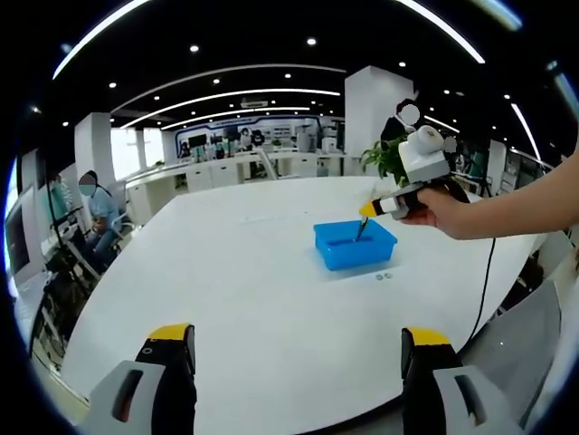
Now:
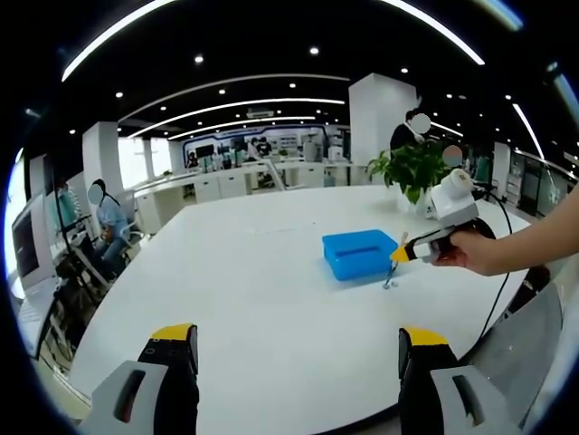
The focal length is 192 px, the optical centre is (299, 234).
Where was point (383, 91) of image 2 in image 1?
[379, 84]
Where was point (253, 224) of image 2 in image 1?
[244, 212]
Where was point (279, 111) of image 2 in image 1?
[273, 102]
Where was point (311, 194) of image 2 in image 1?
[304, 183]
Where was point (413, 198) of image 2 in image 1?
hidden
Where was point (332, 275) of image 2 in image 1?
[324, 265]
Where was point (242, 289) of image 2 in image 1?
[230, 279]
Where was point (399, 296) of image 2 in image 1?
[393, 288]
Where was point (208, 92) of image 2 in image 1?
[202, 82]
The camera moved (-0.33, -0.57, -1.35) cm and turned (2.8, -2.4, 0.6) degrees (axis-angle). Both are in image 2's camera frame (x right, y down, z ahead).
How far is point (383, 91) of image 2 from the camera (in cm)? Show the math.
Same point in image 1: (379, 84)
Lens distortion: too large to triangulate
Depth ≈ 234.9 cm
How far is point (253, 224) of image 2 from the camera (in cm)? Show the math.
Same point in image 1: (244, 212)
Lens distortion: small
Corrected for the turn = (244, 212) rotated by (-2.8, 2.4, -0.6) degrees = (253, 222)
Parallax in y = 222 − 224 = -2 px, too small to triangulate
Depth ≈ 70.3 cm
